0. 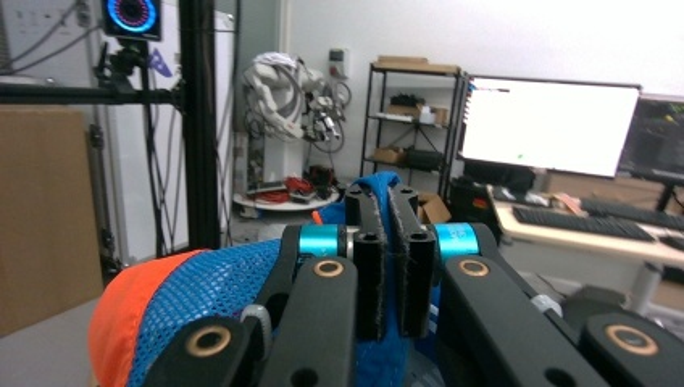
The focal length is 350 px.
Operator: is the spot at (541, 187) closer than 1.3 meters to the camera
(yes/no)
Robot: No
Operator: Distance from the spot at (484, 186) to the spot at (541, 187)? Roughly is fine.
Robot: 0.5 meters
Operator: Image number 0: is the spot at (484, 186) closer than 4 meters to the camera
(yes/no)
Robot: Yes
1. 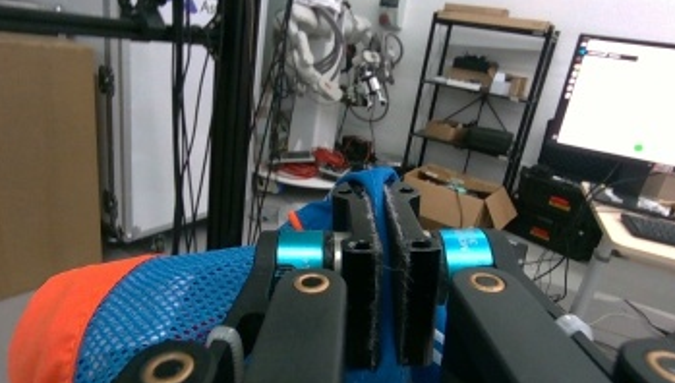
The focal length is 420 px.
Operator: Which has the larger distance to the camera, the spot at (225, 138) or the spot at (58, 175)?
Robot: The spot at (58, 175)
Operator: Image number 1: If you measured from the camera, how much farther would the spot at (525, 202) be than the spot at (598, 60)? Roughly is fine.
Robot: 1.3 meters
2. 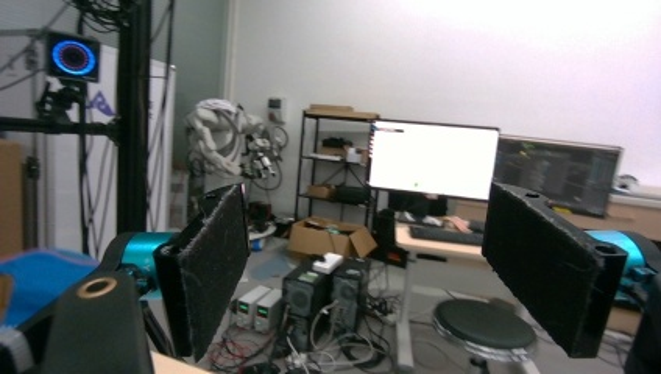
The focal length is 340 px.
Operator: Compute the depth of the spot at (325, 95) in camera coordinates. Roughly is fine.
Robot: 3.4 meters
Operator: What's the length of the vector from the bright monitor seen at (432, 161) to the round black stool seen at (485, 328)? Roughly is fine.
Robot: 0.8 meters
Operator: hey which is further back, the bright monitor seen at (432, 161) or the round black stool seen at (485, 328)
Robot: The bright monitor
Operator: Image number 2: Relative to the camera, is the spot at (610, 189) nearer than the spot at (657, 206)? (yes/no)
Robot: Yes
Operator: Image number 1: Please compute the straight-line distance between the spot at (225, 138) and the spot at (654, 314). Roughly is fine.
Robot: 2.2 meters
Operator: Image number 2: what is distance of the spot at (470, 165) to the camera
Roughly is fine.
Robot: 1.7 meters
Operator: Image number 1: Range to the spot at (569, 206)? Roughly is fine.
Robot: 2.5 meters
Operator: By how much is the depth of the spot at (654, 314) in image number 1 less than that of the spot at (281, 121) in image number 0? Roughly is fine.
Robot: 0.6 meters
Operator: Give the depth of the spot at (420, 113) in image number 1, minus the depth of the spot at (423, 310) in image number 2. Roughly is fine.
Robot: 1.1 meters
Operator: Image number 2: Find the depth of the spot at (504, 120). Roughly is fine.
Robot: 2.8 meters
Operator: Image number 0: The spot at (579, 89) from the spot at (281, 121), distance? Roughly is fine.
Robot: 1.9 meters
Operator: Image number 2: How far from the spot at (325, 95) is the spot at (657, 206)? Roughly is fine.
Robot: 2.7 meters
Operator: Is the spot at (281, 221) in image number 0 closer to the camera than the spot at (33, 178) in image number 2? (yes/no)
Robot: No
